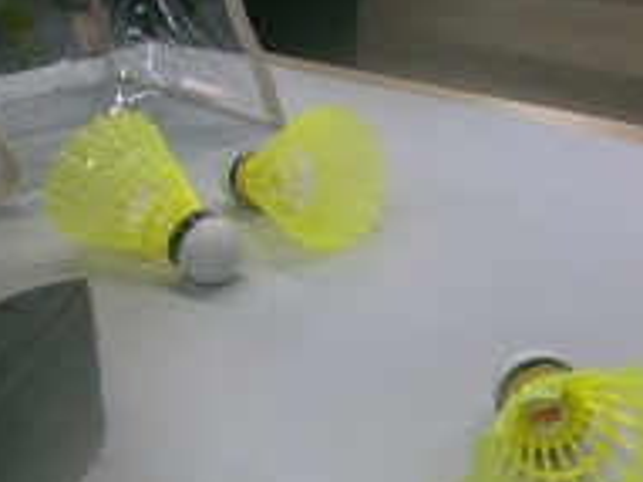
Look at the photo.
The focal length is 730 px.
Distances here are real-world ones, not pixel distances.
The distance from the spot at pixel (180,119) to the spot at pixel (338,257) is 22.3 cm.
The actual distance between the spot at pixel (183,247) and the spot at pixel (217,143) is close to 17.9 cm.
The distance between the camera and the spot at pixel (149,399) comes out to 23.7 cm.
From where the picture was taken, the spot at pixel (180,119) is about 49.9 cm away.
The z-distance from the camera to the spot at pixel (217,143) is 45.9 cm.
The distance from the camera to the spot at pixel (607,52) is 148.3 cm.
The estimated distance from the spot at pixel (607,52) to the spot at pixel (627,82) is 7.5 cm.
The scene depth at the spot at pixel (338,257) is 32.1 cm.
